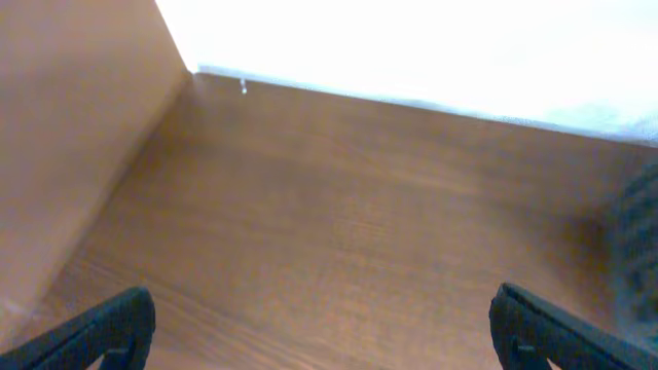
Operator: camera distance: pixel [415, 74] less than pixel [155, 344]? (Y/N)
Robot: N
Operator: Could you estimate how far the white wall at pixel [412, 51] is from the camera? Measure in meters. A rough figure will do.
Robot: 0.46
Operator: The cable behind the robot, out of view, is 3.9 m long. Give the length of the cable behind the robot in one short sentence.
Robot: The cable is 3.9 m long.
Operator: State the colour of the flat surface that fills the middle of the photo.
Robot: Brown
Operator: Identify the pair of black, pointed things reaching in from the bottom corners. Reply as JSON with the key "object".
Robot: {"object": "gripper fingers"}
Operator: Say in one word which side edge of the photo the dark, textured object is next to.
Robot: Right
